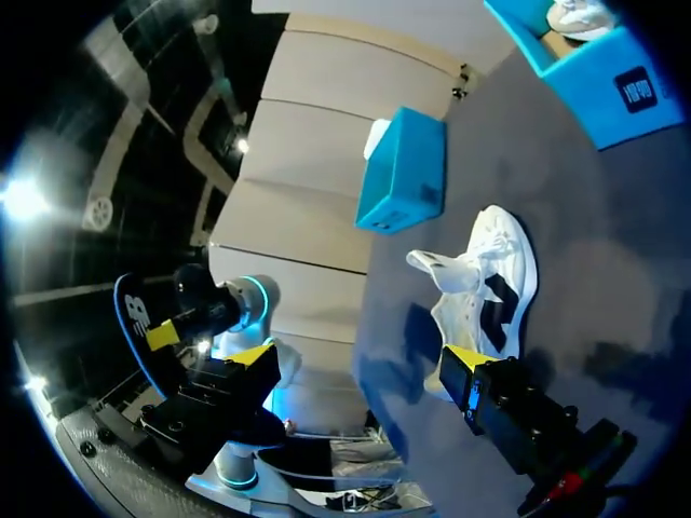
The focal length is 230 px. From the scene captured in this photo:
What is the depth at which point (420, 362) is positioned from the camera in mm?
492

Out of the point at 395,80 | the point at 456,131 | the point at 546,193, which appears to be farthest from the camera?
the point at 395,80

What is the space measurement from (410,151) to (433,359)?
0.495 meters

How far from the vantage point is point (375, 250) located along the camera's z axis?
1023mm

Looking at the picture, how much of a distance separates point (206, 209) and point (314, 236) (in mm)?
4521

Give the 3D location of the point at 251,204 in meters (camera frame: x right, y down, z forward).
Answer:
(-0.945, -0.529, 1.759)

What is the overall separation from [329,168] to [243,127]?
4143mm

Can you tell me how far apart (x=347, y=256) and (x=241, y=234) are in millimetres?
894

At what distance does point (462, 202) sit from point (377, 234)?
0.607 metres

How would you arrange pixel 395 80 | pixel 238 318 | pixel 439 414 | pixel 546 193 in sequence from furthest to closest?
pixel 395 80, pixel 439 414, pixel 238 318, pixel 546 193

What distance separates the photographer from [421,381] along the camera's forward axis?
0.463 m

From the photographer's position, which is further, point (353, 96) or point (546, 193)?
point (353, 96)

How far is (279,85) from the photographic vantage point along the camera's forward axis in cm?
152.3

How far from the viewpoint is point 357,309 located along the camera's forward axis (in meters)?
1.973

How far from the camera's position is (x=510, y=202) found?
0.311m

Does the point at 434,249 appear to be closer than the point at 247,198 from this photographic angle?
Yes

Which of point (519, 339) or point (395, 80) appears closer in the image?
point (519, 339)

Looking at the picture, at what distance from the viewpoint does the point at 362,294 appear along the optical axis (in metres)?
1.916

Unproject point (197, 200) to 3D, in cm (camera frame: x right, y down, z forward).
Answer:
(-378.8, -152.0, 412.7)

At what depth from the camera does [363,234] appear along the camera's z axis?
6.400ft

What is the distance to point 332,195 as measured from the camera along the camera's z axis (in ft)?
6.565

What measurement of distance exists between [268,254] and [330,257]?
0.502 metres

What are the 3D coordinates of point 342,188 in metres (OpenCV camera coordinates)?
(-0.162, -0.713, 2.010)
